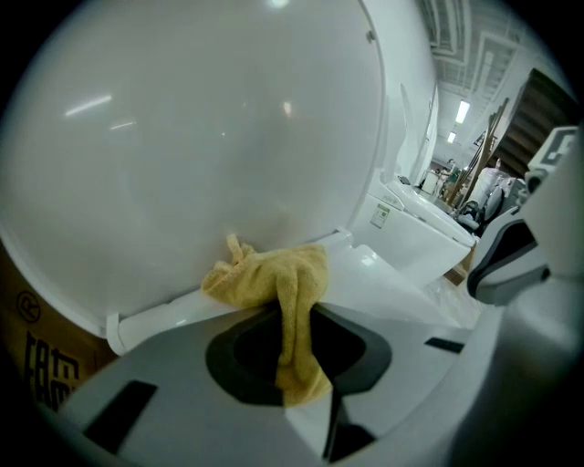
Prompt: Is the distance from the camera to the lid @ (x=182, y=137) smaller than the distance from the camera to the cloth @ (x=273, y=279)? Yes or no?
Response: yes

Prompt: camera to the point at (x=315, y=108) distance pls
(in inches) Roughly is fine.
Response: about 3 inches

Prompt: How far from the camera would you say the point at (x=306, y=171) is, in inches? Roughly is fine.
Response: about 4 inches

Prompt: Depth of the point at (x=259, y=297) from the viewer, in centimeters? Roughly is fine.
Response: about 9 centimeters

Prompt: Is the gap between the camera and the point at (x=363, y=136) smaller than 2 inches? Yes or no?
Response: no

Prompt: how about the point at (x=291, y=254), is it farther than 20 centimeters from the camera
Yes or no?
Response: no

